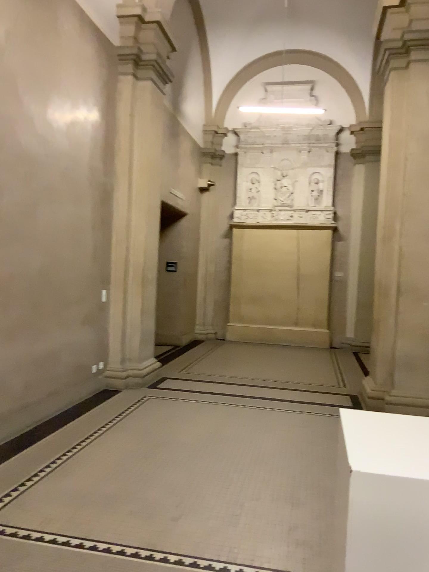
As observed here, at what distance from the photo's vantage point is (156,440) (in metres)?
4.12

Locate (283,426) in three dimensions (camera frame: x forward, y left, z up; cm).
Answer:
(459, -66, -138)

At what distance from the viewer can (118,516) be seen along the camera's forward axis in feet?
9.34

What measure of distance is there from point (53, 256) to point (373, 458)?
3963 mm

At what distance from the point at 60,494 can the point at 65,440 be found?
0.98m

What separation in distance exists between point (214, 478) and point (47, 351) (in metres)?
2.14

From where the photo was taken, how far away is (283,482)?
3.37 metres

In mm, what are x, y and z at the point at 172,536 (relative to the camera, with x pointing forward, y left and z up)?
(2652, 242, -1408)

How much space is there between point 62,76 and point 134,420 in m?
3.52

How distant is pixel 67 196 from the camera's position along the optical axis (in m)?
4.92

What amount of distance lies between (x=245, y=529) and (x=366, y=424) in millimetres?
1488

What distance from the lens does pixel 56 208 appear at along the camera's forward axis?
4.68 meters

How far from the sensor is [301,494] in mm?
3207

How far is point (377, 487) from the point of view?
4.12 ft

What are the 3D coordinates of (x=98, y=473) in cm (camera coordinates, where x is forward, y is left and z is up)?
(342, 84, -137)

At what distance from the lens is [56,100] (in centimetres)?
467

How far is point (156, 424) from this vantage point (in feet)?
14.9
